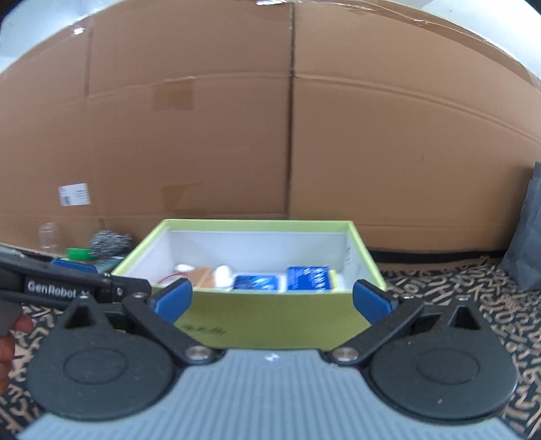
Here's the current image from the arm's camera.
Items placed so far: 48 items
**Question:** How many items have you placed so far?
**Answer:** I have placed 48 items so far.

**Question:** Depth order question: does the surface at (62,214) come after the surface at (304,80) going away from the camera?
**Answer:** Yes

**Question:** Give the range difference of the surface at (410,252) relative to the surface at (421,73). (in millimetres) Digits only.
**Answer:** 104

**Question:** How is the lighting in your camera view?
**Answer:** The scene is lit well enough to see the main objects clearly.

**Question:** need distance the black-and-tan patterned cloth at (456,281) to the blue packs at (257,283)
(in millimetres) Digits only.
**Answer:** 351

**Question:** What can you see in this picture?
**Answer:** A black gripper with blue parts is in front of an open green-and-white box holding a few small items, on a dark patterned cloth with brown cardboard behind it.

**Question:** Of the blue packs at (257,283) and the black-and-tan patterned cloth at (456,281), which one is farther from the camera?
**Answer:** black-and-tan patterned cloth

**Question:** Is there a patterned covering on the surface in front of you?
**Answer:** Yes, there is.

